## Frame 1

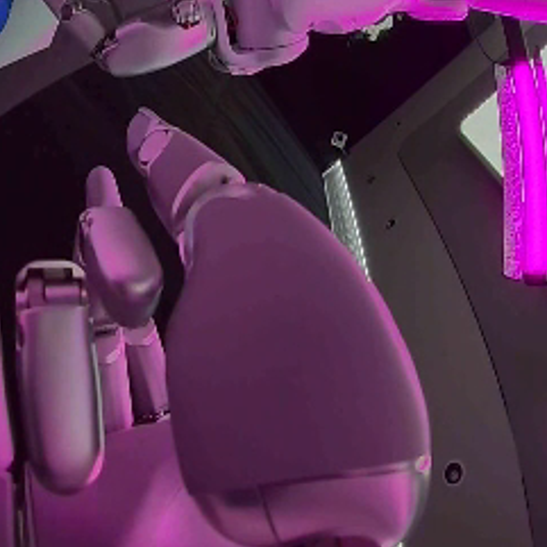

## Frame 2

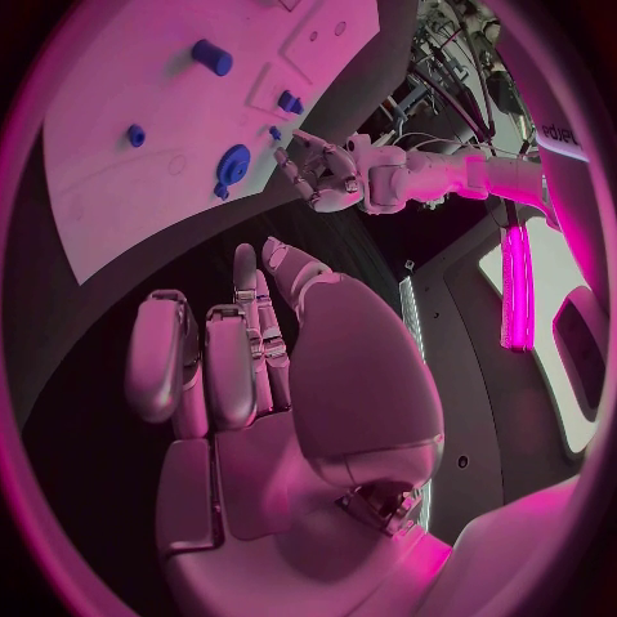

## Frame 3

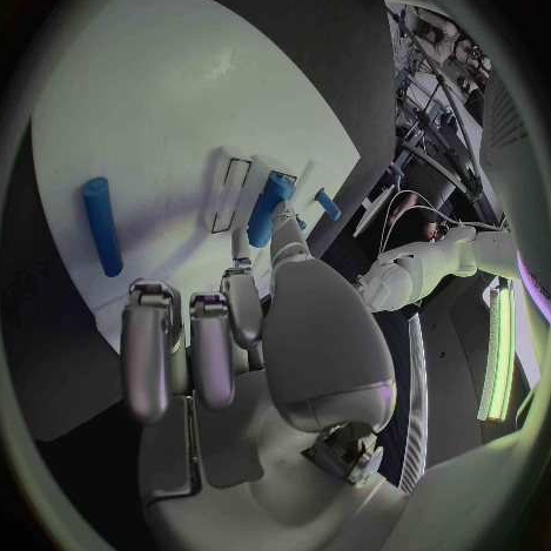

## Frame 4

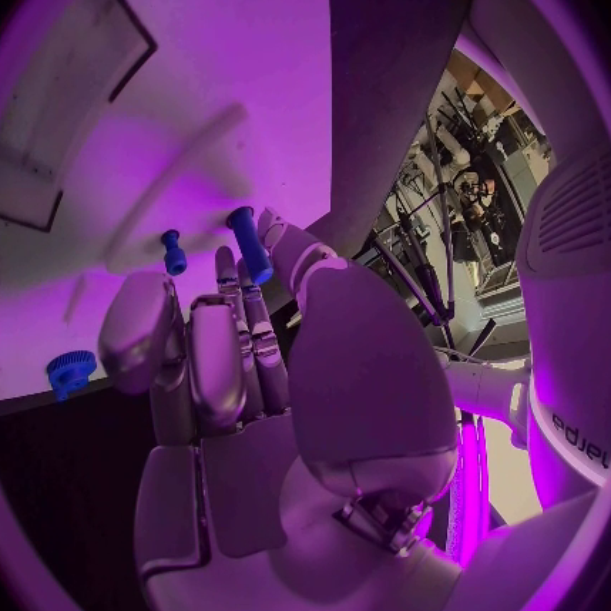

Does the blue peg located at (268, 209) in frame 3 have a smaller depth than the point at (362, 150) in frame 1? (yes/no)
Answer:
yes
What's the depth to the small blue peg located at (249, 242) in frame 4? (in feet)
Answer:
0.4 feet
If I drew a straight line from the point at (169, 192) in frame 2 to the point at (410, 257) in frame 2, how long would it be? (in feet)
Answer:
10.3 feet
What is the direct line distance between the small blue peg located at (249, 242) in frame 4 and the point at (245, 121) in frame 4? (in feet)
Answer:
0.2 feet
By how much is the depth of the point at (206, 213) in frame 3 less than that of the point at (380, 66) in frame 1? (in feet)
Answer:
8.0 feet
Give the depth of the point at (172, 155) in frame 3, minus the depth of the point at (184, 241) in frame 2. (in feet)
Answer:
-0.7 feet
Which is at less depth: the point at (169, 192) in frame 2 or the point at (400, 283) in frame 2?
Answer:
the point at (169, 192) in frame 2
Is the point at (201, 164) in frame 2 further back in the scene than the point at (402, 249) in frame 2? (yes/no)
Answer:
no
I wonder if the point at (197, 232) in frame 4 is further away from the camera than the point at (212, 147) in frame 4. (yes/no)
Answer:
yes
